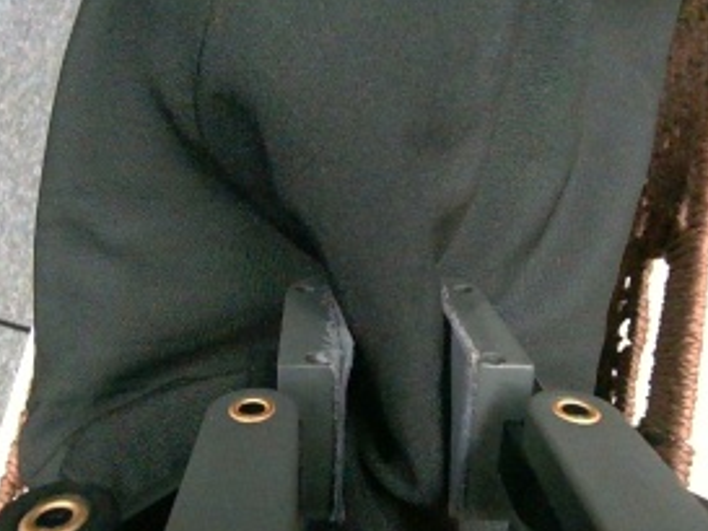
Say the depth of point (333, 125).
=> 0.080 meters.
How far is point (698, 3) away from point (6, 19)?
=> 1.390 meters.
checking depth order, point (698, 3) or point (426, 413) nearer the camera?
=> Point (426, 413).
More than 0.039 meters between the camera and point (483, 472)?
=> Yes.
